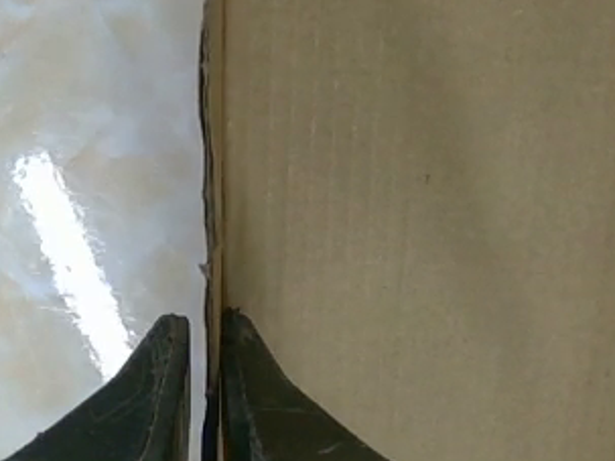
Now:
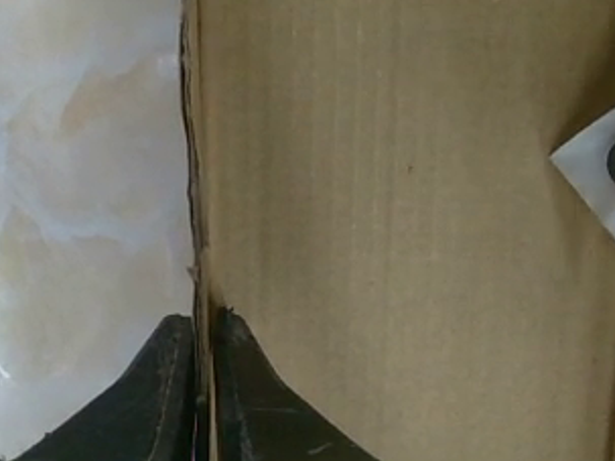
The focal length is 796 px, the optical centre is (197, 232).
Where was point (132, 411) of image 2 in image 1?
on the gripper
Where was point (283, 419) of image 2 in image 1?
on the gripper
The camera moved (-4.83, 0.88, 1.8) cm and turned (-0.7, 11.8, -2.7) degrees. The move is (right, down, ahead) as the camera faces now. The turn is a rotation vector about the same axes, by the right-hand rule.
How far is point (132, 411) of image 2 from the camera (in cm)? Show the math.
In image 1: it moves with the camera, so can't triangulate
Depth ~ 9.7 cm
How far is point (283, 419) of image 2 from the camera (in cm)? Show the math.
In image 1: it moves with the camera, so can't triangulate
Depth ~ 9.4 cm
